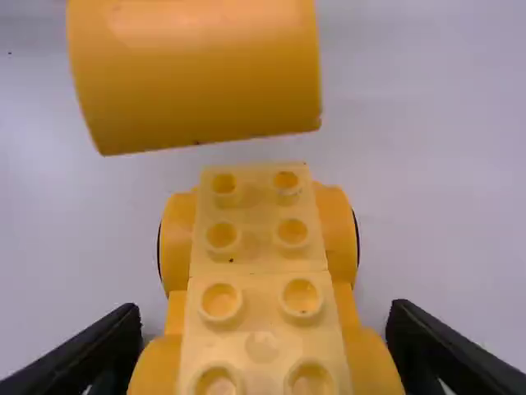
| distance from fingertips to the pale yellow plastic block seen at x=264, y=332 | 32 millimeters. |
